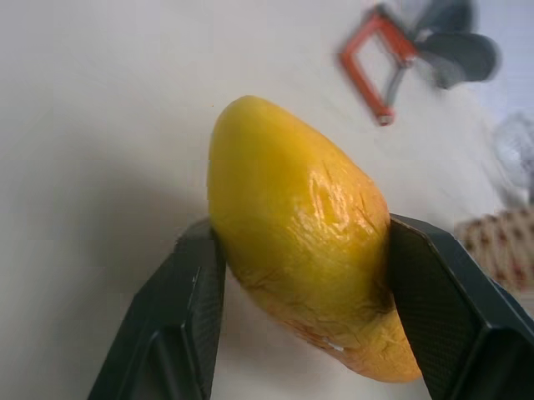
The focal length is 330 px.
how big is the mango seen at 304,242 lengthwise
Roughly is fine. Roughly 7 cm at its longest.
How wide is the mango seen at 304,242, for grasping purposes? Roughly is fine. I'd put it at 4 cm.
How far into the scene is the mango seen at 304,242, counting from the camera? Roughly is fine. Maybe 7 cm.
